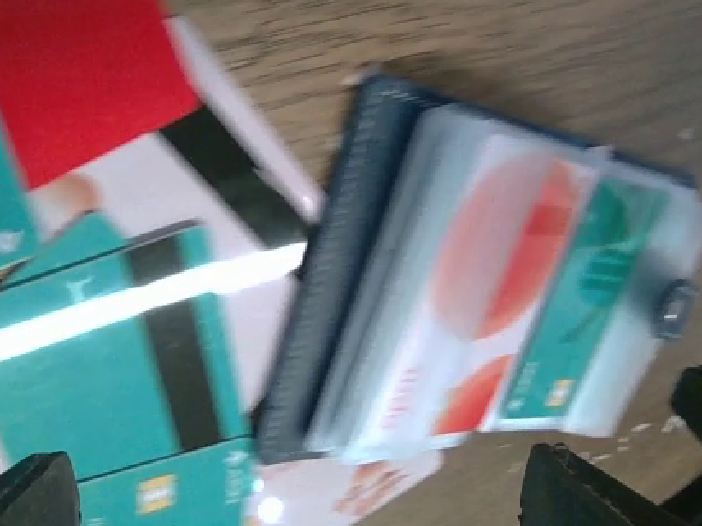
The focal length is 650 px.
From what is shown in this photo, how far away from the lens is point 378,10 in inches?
5.59

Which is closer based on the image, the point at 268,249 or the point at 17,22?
the point at 17,22

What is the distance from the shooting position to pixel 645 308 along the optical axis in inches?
9.45

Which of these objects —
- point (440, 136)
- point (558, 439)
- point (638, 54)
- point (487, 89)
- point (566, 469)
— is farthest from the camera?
point (558, 439)

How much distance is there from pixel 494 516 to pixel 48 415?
196mm

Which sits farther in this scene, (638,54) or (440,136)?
(638,54)

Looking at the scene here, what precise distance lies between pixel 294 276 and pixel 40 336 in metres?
0.060

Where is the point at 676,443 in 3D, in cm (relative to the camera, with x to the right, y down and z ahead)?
(16.8, 9.3, 34.7)

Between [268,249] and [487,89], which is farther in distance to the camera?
[487,89]

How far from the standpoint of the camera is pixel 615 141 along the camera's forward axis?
21.1 centimetres

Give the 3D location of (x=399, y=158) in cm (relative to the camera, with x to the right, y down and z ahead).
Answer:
(1.1, -2.5, 15.6)

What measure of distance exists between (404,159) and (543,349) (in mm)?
94

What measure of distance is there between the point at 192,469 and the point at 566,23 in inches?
6.07

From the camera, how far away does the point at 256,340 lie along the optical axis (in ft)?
0.519

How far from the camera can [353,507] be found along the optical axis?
209 mm

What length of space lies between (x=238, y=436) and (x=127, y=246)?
0.211ft

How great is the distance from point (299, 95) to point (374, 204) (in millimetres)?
33

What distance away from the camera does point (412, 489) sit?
0.741 feet

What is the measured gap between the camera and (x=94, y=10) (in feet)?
0.353

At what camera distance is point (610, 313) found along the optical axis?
0.229 m

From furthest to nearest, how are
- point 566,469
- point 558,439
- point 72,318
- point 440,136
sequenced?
point 558,439 → point 440,136 → point 72,318 → point 566,469

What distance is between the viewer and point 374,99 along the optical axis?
5.84 inches

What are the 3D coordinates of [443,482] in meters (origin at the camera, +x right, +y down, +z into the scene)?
(0.033, 0.079, 0.235)
